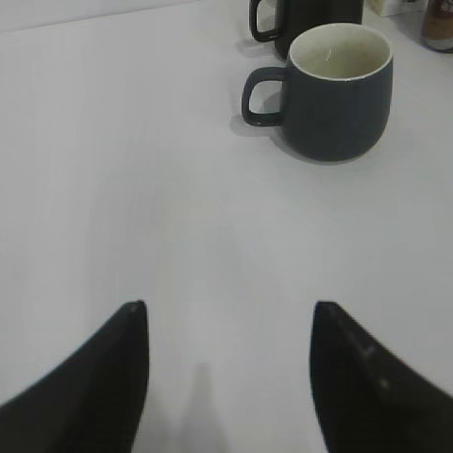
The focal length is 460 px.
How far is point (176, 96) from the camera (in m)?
0.475
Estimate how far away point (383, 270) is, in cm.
32.1
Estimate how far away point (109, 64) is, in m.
0.524
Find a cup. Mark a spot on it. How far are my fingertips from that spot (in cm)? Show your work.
Where the fingertips would meet: pixel (226, 348), depth ≈ 12.0 cm
Cup: pixel (334, 63), depth ≈ 39.8 cm
Ahead = object depth - fingertip depth = 39.8 - 12.0 = 27.8 cm
Right of the fingertips ≈ 9.8 cm
Down from the fingertips ≈ -16.1 cm
Total distance = √(ahead² + right² + down²) = √(27.8² + 9.8² + (-16.1)²) = 33.6 cm
